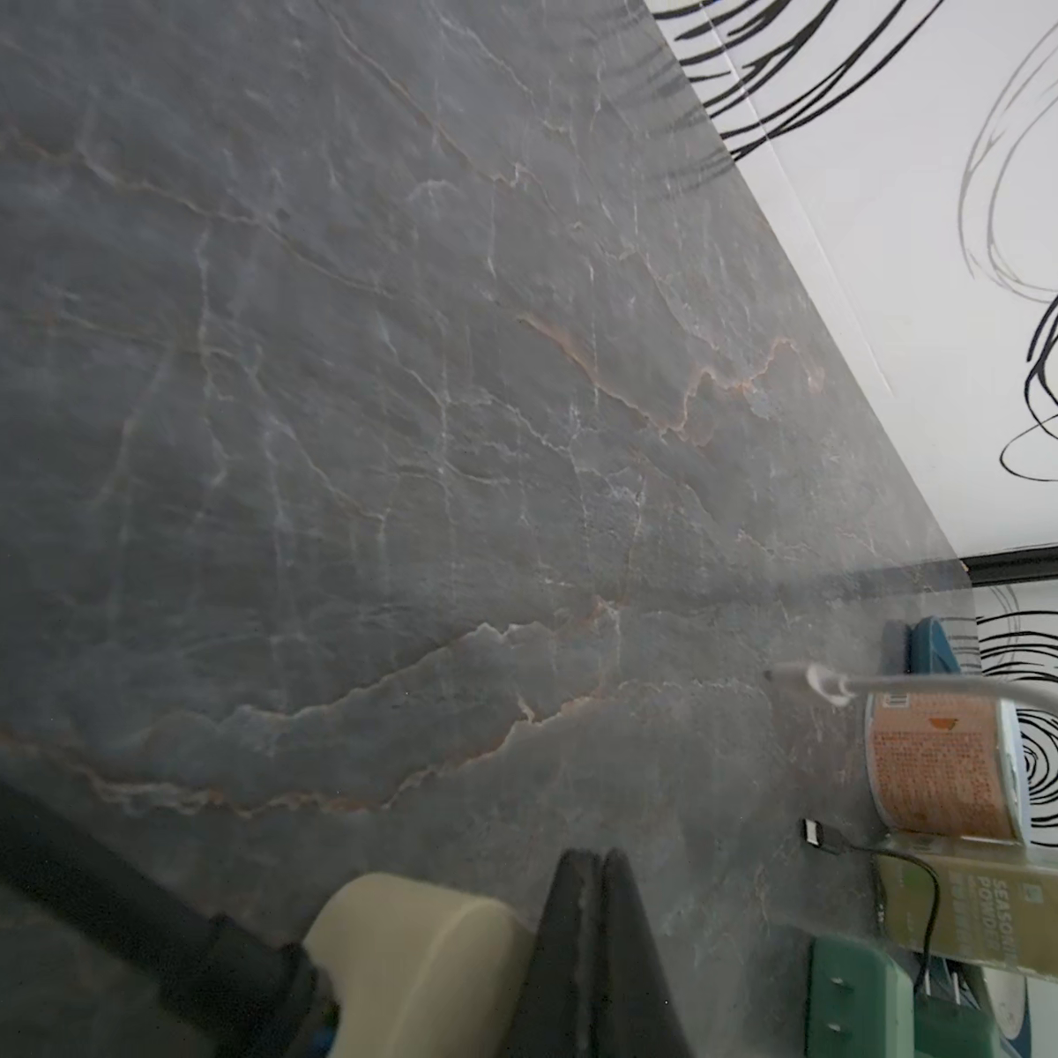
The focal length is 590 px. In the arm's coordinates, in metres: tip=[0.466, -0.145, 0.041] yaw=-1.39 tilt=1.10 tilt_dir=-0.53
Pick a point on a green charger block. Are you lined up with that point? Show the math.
Green charger block: at (861, 986)
Spot straight below the gripper: (461, 842)
Error right in the image ≈ 0.169 m
Error up in the image ≈ -0.066 m
Image right, in the arm's axes = (cos(yaw), sin(yaw)) = (cos(-1.39), sin(-1.39)) = (0.180, -0.984)
Image up, in the arm's axes = (-sin(yaw), cos(yaw)) = (0.984, 0.180)
Move = error right × image right + error up × image up = 0.169 × (0.180, -0.984) + (-0.066) × (0.984, 0.180) = (-0.035, -0.178) m
New position = tip + move = (0.466, -0.145) + (-0.035, -0.178) = (0.431, -0.323) m
Distance to move = √((-0.035)² + (-0.178)²) = 0.181 m
Lined up (within 0.02 m)? 0.181 ≥ 0.02, so no
